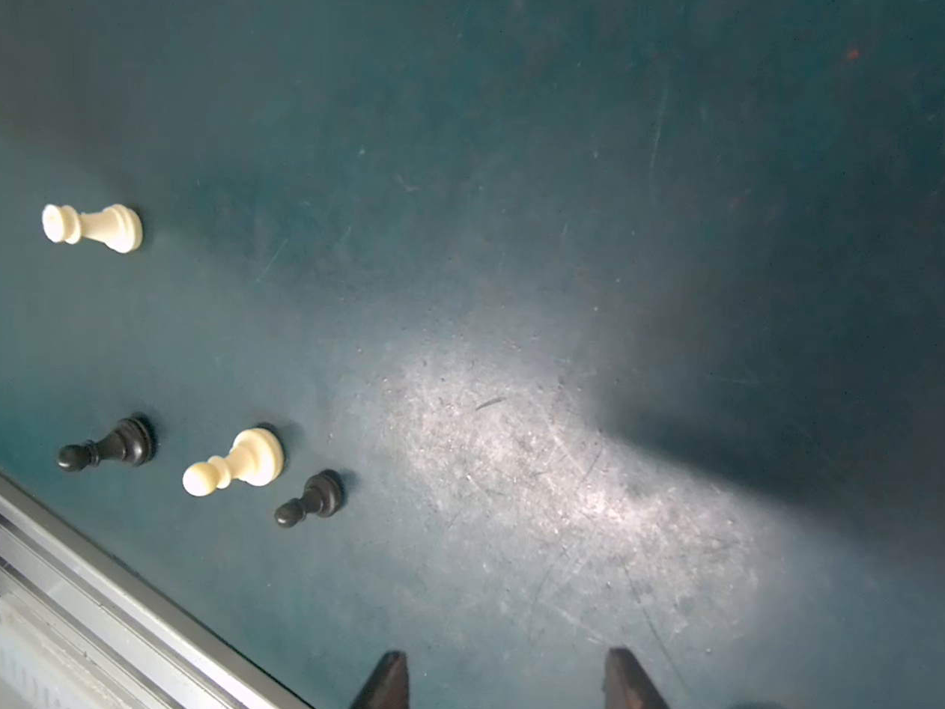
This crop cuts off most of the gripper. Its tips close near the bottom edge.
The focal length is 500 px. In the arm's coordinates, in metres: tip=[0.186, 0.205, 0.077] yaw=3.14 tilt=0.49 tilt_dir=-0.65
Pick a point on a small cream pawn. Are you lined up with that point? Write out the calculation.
Small cream pawn: at (254, 460)
Spot straight below the gripper: (580, 533)
Gap right in the picture ~ -0.126 m
Gap up in the picture ~ 0.010 m
Picture right, in the arm's axes = (cos(yaw), sin(yaw)) = (cos(3.14), sin(3.14)) = (-1.000, 0.002)
Picture up, in the arm's axes = (-sin(yaw), cos(yaw)) = (-0.002, -1.000)
Move = gap right * picture right + gap up * picture up = -0.126 * (-1.000, 0.002) + 0.010 * (-0.002, -1.000) = (0.126, -0.010) m
Goal = tip + move = (0.186, 0.205) + (0.126, -0.010) = (0.312, 0.195) m
Length of the move = sqrt(0.126**2 + (-0.010)**2) = 0.126 m
Lined up (within 0.02 m)? 0.126 >= 0.02, so no
